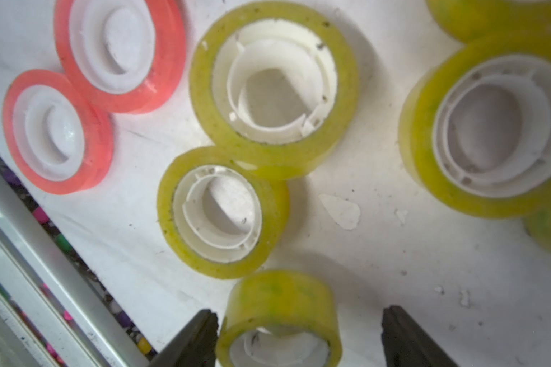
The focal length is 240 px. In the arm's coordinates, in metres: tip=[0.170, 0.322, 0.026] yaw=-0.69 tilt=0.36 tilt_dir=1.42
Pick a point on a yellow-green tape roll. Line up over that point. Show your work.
Yellow-green tape roll: pixel (274, 79)
Going straight down, the gripper lands at: (304, 298)
Error right in the image ≈ -0.012 m
Error up in the image ≈ 0.087 m
Image right, in the arm's axes = (cos(yaw), sin(yaw)) = (cos(-0.69), sin(-0.69)) = (0.771, -0.637)
Image up, in the arm's axes = (-sin(yaw), cos(yaw)) = (0.637, 0.771)
Move = error right × image right + error up × image up = -0.012 × (0.771, -0.637) + 0.087 × (0.637, 0.771) = (0.046, 0.075) m
New position = tip + move = (0.170, 0.322) + (0.046, 0.075) = (0.216, 0.397) m
Length of the move = √(0.046² + 0.075²) = 0.088 m
Lined up to begin with (within 0.02 m)? 0.088 ≥ 0.02, so no
